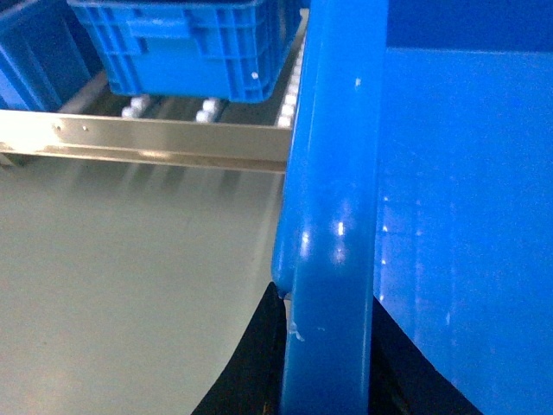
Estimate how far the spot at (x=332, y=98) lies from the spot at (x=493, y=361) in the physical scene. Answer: 207 millimetres
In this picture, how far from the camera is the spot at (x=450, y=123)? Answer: 243 millimetres
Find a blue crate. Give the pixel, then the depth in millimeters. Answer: (x=186, y=44), 567 millimetres
